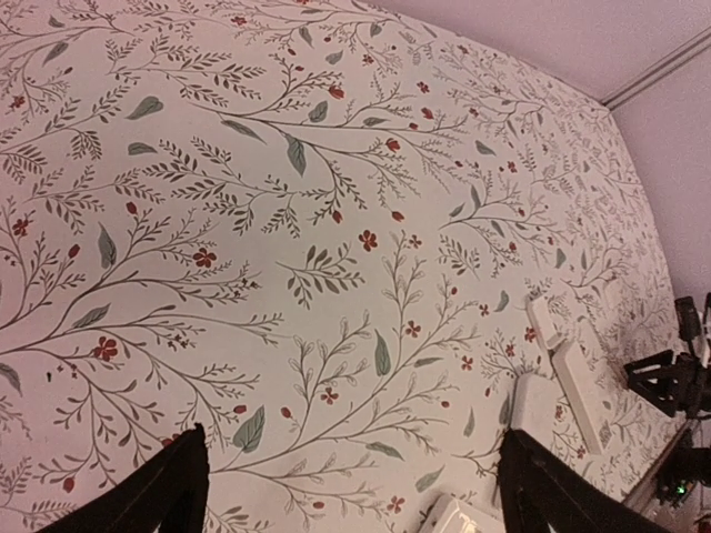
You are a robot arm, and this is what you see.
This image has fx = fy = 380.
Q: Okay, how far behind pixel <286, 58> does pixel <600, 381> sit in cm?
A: Roughly 6.9 centimeters farther from the camera.
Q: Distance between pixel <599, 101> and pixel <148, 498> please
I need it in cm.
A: Approximately 97.6 centimeters.
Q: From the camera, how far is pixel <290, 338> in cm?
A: The camera is 25.3 centimeters from pixel <290, 338>.
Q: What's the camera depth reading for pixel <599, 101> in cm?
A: Around 69.4 centimeters.
